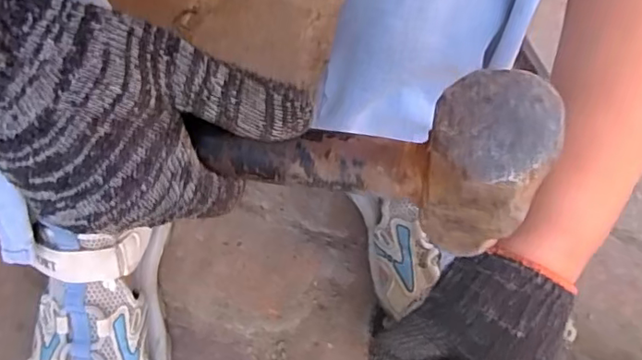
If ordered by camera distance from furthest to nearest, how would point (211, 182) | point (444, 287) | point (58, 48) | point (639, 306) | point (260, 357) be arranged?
point (639, 306), point (260, 357), point (444, 287), point (211, 182), point (58, 48)

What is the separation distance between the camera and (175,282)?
47.0 centimetres

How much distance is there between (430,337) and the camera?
290 mm

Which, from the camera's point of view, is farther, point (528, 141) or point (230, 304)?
point (230, 304)

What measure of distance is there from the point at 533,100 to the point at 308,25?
1.499ft

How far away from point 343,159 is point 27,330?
1.188ft

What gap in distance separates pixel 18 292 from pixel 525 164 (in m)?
0.433

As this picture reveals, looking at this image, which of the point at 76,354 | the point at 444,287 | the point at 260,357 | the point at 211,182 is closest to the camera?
the point at 211,182

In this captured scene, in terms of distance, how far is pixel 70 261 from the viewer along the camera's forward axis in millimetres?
367

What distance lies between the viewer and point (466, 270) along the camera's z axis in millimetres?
300

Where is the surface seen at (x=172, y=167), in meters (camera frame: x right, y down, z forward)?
(-0.057, -0.005, 0.210)

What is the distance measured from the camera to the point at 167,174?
209mm

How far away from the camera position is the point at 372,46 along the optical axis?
12.68 inches

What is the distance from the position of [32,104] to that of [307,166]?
106 mm

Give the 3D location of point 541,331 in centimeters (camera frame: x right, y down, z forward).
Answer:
(10.5, 7.3, 28.1)

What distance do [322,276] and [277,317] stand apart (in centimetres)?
5.3

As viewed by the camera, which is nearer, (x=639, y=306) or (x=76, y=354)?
(x=76, y=354)

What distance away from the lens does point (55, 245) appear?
0.367 meters

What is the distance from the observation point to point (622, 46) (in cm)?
28.8

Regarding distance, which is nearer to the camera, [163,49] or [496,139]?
[496,139]

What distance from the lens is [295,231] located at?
1.653ft

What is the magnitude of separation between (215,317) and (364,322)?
0.127m

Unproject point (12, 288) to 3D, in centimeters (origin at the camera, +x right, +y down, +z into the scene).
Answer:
(-26.2, 9.2, 44.8)
